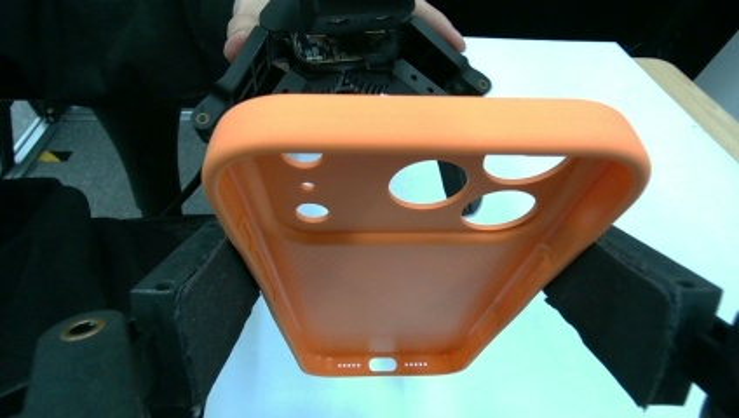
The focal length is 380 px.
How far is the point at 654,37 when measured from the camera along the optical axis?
129.8 cm

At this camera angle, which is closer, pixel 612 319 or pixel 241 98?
pixel 612 319

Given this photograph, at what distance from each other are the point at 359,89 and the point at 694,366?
0.152 meters

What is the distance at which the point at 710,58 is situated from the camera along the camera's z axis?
121.7 cm

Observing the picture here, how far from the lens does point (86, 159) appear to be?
117.2 centimetres

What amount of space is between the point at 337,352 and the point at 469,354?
58mm

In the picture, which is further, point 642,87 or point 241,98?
point 642,87

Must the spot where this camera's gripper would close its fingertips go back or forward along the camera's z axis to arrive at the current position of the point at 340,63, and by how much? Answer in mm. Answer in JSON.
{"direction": "forward", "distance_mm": 60}

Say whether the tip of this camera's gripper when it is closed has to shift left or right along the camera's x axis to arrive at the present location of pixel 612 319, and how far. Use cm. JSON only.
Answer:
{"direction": "right", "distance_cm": 4.0}

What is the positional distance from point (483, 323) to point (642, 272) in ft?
0.236

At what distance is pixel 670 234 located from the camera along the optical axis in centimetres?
32.5

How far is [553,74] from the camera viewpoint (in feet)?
1.599

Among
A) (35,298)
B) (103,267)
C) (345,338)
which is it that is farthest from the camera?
(103,267)

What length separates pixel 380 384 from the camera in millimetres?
228

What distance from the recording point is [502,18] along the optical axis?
1166 mm

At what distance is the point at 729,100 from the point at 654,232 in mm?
1527

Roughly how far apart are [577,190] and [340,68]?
131 millimetres

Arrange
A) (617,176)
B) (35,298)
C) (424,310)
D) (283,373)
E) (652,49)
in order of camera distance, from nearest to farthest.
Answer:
1. (617,176)
2. (424,310)
3. (283,373)
4. (35,298)
5. (652,49)

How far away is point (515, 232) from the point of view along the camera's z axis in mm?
83

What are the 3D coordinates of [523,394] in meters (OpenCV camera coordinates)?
(0.095, 0.114, 0.230)

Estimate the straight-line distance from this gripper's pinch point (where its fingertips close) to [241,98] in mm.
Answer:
98

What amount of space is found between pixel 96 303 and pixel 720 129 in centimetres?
68.1

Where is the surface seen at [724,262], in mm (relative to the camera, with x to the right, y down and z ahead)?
(293, 44, 310)

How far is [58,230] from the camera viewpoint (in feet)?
0.944

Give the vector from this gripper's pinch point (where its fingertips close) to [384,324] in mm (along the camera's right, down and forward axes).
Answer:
(-3, 36, 25)

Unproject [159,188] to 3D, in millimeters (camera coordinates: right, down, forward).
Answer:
(-278, -26, 501)

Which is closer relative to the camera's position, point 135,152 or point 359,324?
point 359,324
